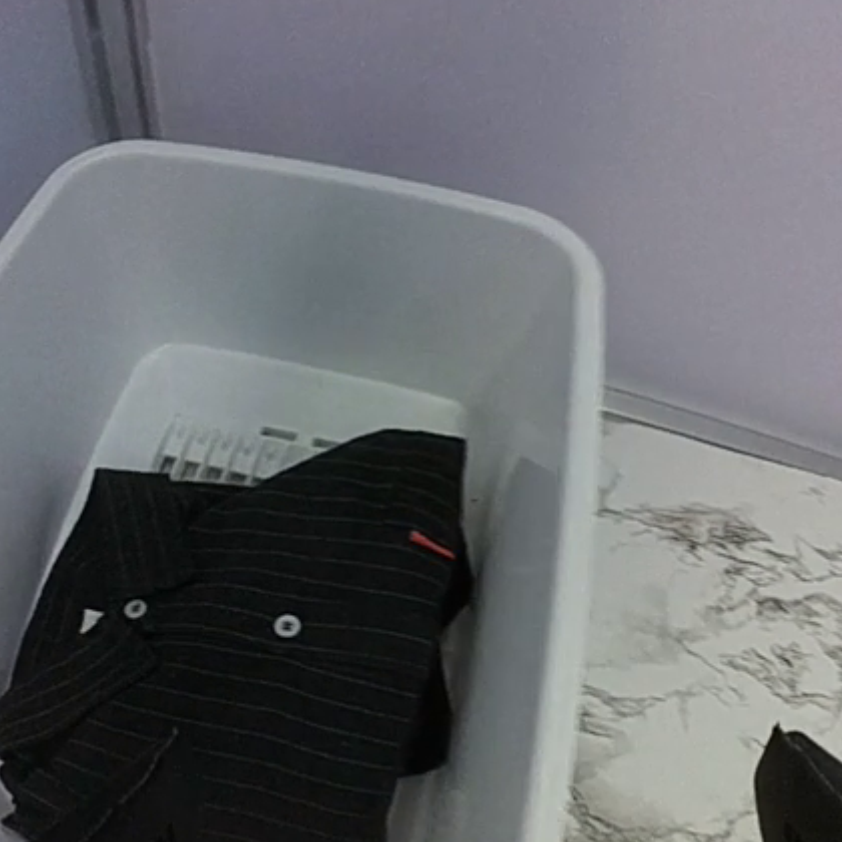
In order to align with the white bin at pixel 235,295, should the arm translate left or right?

left

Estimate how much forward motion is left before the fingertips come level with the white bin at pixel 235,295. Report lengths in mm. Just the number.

321

